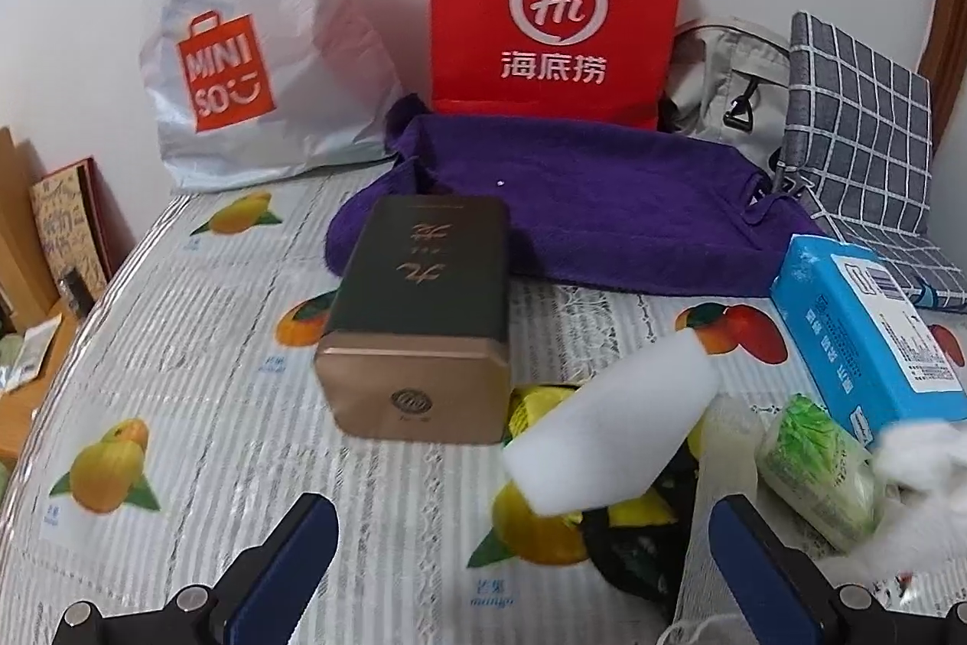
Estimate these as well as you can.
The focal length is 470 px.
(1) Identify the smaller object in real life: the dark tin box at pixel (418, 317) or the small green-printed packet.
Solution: small green-printed packet
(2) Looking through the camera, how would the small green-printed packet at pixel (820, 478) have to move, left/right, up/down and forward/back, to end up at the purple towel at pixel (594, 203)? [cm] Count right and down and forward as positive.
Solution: -8, -19, 18
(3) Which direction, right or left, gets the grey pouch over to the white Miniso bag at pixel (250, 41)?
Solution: left
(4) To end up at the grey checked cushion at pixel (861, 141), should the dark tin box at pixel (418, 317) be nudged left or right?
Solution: right
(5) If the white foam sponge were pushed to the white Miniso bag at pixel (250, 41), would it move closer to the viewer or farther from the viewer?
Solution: farther
